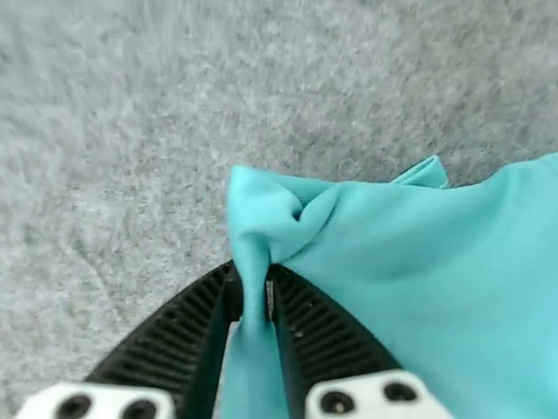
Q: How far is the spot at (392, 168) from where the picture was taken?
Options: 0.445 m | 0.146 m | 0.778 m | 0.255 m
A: 0.146 m
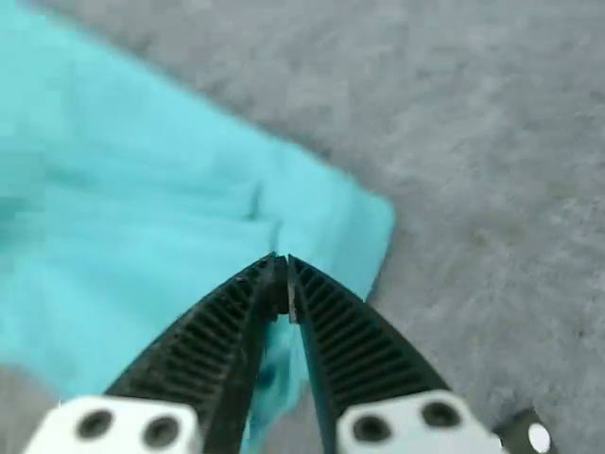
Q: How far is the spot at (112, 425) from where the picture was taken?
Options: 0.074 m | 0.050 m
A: 0.074 m
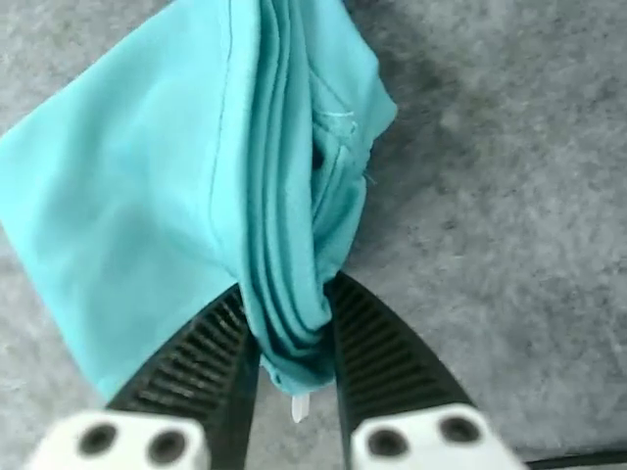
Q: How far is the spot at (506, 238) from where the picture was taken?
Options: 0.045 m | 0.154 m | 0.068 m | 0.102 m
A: 0.154 m
